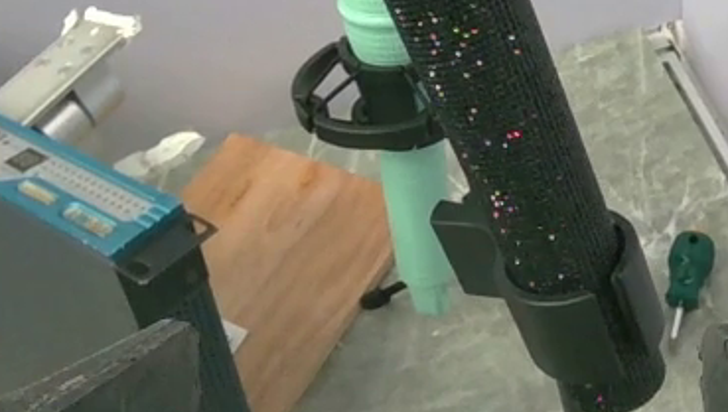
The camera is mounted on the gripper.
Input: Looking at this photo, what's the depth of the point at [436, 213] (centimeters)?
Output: ~33.8 cm.
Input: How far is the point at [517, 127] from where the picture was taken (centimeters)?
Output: ~25.1 cm.
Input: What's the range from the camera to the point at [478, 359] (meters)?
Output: ~0.641 m.
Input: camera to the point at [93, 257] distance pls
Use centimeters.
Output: ~38.8 cm.
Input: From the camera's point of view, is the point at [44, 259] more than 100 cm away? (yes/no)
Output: No.
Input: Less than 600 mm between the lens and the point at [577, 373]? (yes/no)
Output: Yes.
